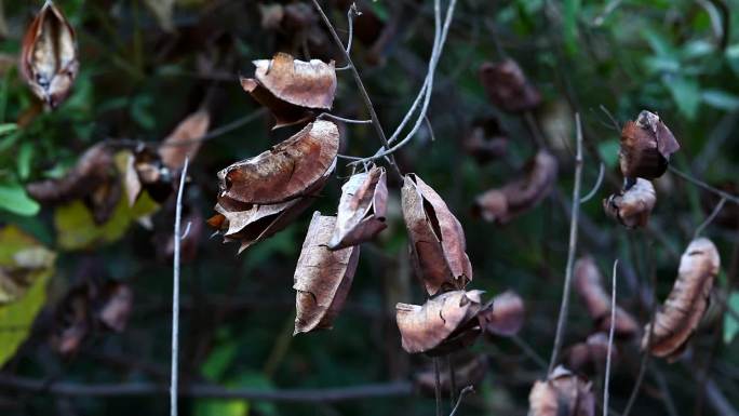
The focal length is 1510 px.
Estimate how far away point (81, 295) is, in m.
0.839
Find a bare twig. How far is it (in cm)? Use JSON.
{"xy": [569, 252], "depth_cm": 67.0}
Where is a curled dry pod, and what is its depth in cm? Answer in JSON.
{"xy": [684, 300], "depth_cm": 68.7}
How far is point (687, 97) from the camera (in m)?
0.911
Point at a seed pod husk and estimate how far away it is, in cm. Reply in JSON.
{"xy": [322, 277], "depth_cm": 57.3}
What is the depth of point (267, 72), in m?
0.588
